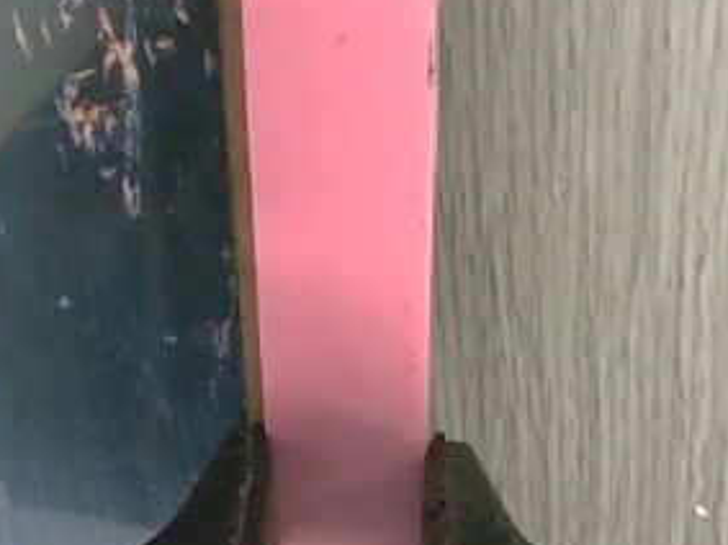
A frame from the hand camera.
nearer to lens (the spot at [495, 8] / the spot at [384, 394]) - the spot at [384, 394]
estimated depth of the spot at [698, 374] - 16.8 cm
larger camera distance the spot at [662, 464] or the spot at [477, 24] - the spot at [662, 464]
the spot at [518, 435] camera depth - 17.5 cm
measured depth of the spot at [456, 291] - 16.4 cm
